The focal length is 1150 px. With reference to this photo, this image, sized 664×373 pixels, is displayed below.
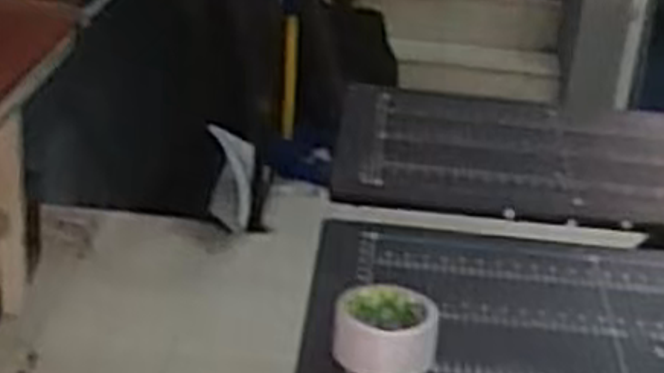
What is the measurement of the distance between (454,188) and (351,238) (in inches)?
7.61

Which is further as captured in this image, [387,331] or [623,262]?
[623,262]

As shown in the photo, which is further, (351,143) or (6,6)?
(6,6)

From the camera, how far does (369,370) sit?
40.35 inches

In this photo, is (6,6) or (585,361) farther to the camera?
(6,6)

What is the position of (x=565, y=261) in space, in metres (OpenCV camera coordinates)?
(0.250, 0.080, 1.222)

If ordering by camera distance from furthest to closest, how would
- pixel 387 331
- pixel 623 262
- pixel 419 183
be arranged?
pixel 419 183 > pixel 623 262 > pixel 387 331

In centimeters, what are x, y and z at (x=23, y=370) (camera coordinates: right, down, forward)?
(-56.4, 33.8, 214.4)

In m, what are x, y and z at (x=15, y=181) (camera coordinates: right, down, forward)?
(-0.572, -0.008, 2.132)

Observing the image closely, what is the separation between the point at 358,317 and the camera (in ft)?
3.407

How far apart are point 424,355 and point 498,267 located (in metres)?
0.219

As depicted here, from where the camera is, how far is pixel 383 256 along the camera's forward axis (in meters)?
1.207

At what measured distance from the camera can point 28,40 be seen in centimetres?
152.6

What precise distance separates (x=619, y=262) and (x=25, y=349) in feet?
4.161

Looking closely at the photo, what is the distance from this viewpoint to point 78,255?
2.658 meters

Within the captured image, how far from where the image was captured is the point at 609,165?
148.6 cm

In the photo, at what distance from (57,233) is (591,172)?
1570 mm

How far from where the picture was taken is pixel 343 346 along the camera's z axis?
3.368ft

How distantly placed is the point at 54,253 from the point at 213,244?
36.2cm

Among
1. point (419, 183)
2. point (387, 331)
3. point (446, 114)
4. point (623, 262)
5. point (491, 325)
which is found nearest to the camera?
point (387, 331)

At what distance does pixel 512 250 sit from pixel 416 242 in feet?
0.382

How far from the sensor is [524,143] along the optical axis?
151.9cm

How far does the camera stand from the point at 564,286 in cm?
118.5
